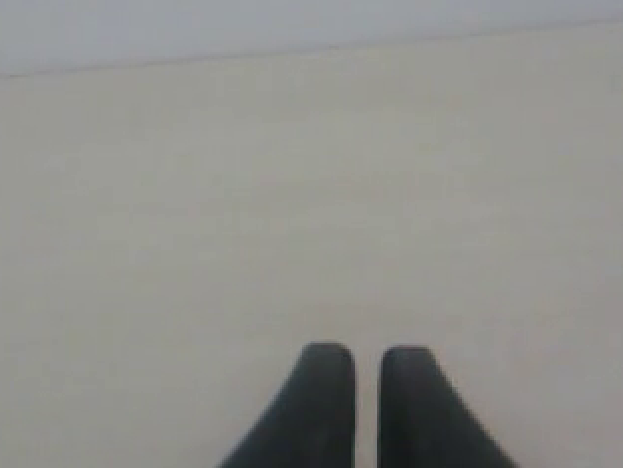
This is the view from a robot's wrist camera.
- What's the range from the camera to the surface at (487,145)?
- 21.1 inches.
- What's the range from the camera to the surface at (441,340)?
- 16.1 inches.
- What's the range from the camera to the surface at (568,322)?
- 15.9 inches.
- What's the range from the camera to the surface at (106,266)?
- 19.7 inches.
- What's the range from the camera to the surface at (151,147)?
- 23.7 inches.
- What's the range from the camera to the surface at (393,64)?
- 25.4 inches.
